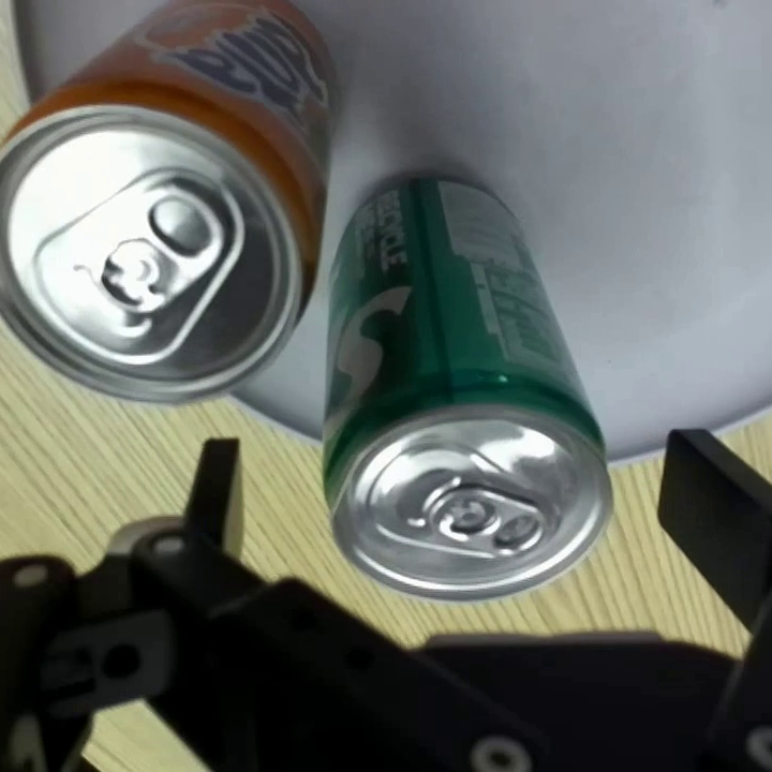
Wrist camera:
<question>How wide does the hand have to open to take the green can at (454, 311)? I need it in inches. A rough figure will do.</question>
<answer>Around 2 inches.</answer>
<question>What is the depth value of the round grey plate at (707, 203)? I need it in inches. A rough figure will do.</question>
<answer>Around 9 inches.</answer>
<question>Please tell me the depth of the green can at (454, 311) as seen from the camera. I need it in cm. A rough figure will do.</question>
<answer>Around 16 centimeters.</answer>
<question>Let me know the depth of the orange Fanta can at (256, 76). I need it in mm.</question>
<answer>Around 137 millimeters.</answer>
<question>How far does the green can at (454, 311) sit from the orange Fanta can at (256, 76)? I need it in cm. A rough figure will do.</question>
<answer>Around 6 centimeters.</answer>
